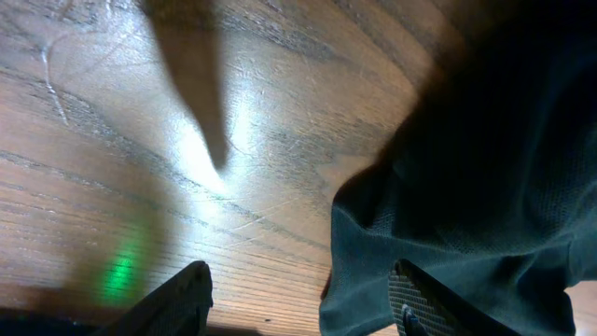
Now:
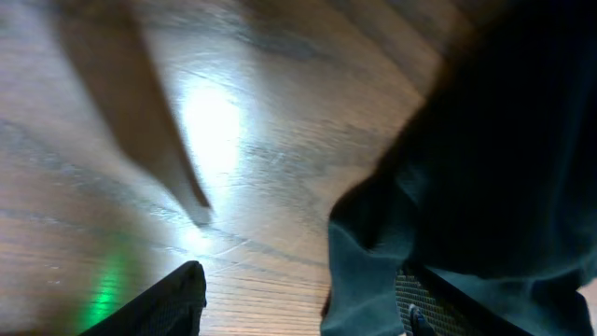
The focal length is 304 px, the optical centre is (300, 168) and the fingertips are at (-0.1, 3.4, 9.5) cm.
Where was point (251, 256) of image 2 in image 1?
[263, 233]
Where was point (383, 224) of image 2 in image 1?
[382, 209]
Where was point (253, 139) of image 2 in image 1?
[275, 126]
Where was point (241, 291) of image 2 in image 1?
[250, 267]
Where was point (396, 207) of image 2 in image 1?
[394, 195]
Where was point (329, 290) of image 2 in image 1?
[330, 273]
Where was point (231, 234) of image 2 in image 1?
[248, 211]
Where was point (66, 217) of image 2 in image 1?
[112, 184]
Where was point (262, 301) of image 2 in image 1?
[268, 279]
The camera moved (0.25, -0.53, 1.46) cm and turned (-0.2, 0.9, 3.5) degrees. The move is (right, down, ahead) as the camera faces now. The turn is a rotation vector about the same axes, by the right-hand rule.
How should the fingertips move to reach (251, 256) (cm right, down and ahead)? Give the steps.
Match in image 1: (263, 233)
Lens distortion: small
With the camera's turn undone = (263, 233) rotated by (0.2, -0.9, -3.5) degrees = (262, 234)
Shift in y = 234 - 256 = -22 px
Pixels from centre = 234 - 168 = 66 px
Depth = (focal length * move down - pixels from centre * move ahead) / shift = (304 * (-0.53) - 66 * 1.46) / (-22) = (-161.12 - 96.36) / (-22) = -257.48 / (-22) = 11.7 cm
Right of the camera = (x - centre x) * depth / focal length = (251 - 300) * 11.7 / 304 = -1.9 cm
Down from the camera = (y - centre y) * depth / focal length = (256 - 168) * 11.7 / 304 = 3.4 cm
Offset = (right, down, depth) - fingertips = (-1.9, 3.4, 11.7) - (-0.1, 3.4, 9.5) = (-1.8, 0.0, 2.2) cm
Between the fingers? no
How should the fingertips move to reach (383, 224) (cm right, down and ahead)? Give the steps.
Match in image 1: (382, 209)
Lens distortion: small
With the camera's turn undone = (382, 209) rotated by (0.2, -0.9, -3.5) degrees = (379, 203)
Shift in y = 203 - 224 = -21 px
Pixels from centre = 203 - 168 = 35 px
Depth = (focal length * move down - pixels from centre * move ahead) / shift = (304 * (-0.53) - 35 * 1.46) / (-21) = (-161.12 - 51.1) / (-21) = -212.22 / (-21) = 10.1 cm
Right of the camera = (x - centre x) * depth / focal length = (383 - 300) * 10.1 / 304 = 2.8 cm
Down from the camera = (y - centre y) * depth / focal length = (224 - 168) * 10.1 / 304 = 1.9 cm
Offset = (right, down, depth) - fingertips = (2.8, 1.9, 10.1) - (-0.1, 3.4, 9.5) = (2.9, -1.5, 0.6) cm
Between the fingers? maybe
